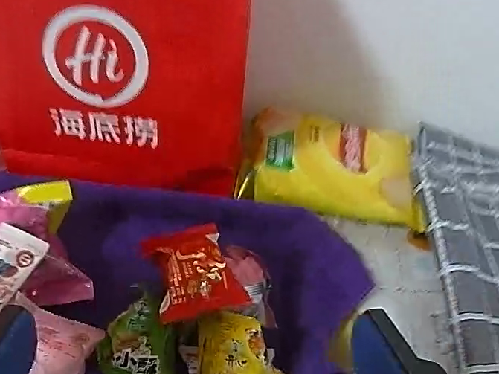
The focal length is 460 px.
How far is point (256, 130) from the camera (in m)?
0.437
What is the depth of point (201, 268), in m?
0.280
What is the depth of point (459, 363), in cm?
28.4
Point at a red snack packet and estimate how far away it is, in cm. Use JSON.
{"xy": [199, 279], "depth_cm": 27.6}
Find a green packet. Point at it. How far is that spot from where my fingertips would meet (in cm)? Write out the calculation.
Where the fingertips would meet: pixel (198, 316), depth ≈ 12.9 cm
Green packet: pixel (137, 357), depth ≈ 29.0 cm
Forward = object depth - fingertip depth = 29.0 - 12.9 = 16.1 cm
Right of the fingertips ≈ -3.9 cm
Down from the fingertips ≈ 7.5 cm
Straight-line distance = √(forward² + right² + down²) = √(16.1² + (-3.9)² + 7.5²) = 18.2 cm
